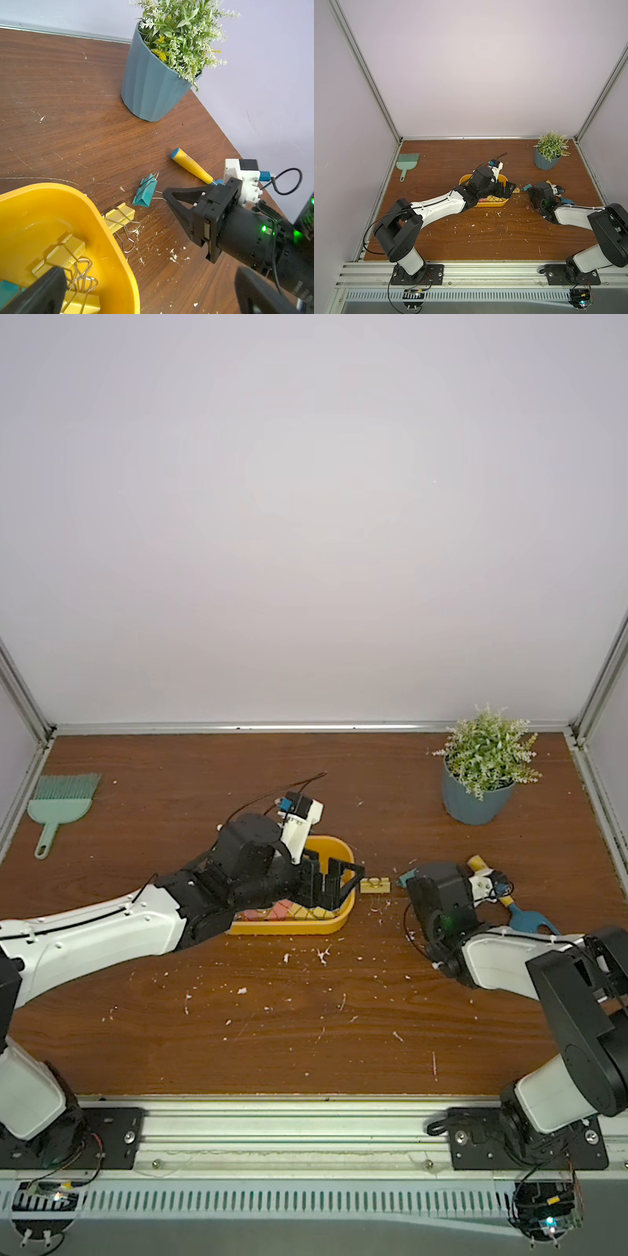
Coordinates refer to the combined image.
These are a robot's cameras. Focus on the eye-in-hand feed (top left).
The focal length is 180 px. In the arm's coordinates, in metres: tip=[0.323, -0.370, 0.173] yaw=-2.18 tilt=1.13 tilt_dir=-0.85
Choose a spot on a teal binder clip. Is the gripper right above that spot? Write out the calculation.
Teal binder clip: at (144, 190)
Going straight down, the gripper lands at: (89, 286)
Gap right in the picture ~ 0.063 m
Gap up in the picture ~ 0.125 m
Picture right, in the arm's axes = (cos(yaw), sin(yaw)) = (cos(-2.18), sin(-2.18)) = (-0.572, -0.820)
Picture up, in the arm's axes = (-sin(yaw), cos(yaw)) = (0.820, -0.572)
Move = gap right * picture right + gap up * picture up = 0.063 * (-0.572, -0.820) + 0.125 * (0.820, -0.572) = (0.066, -0.123) m
Target = tip + move = (0.323, -0.370) + (0.066, -0.123) = (0.389, -0.493) m
Distance to move = sqrt(0.066**2 + (-0.123)**2) = 0.140 m
Lined up (within 0.02 m)? 0.140 >= 0.02, so no
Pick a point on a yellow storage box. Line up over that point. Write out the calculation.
Yellow storage box: at (32, 195)
Going straight down, the gripper lands at: (89, 286)
Gap right in the picture ~ -0.079 m
Gap up in the picture ~ 0.064 m
Picture right, in the arm's axes = (cos(yaw), sin(yaw)) = (cos(-2.18), sin(-2.18)) = (-0.572, -0.820)
Picture up, in the arm's axes = (-sin(yaw), cos(yaw)) = (0.820, -0.572)
Move = gap right * picture right + gap up * picture up = -0.079 * (-0.572, -0.820) + 0.064 * (0.820, -0.572) = (0.098, 0.028) m
Target = tip + move = (0.323, -0.370) + (0.098, 0.028) = (0.421, -0.342) m
Distance to move = sqrt(0.098**2 + 0.028**2) = 0.102 m
Lined up to begin with (within 0.02 m)? 0.102 >= 0.02, so no
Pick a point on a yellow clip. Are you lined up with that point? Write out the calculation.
Yellow clip: at (119, 216)
Going straight down, the gripper lands at: (89, 286)
Gap right in the picture ~ 0.023 m
Gap up in the picture ~ 0.078 m
Picture right, in the arm's axes = (cos(yaw), sin(yaw)) = (cos(-2.18), sin(-2.18)) = (-0.572, -0.820)
Picture up, in the arm's axes = (-sin(yaw), cos(yaw)) = (0.820, -0.572)
Move = gap right * picture right + gap up * picture up = 0.023 * (-0.572, -0.820) + 0.078 * (0.820, -0.572) = (0.051, -0.063) m
Target = tip + move = (0.323, -0.370) + (0.051, -0.063) = (0.374, -0.433) m
Distance to move = sqrt(0.051**2 + (-0.063)**2) = 0.081 m
Lined up (within 0.02 m)? 0.081 >= 0.02, so no
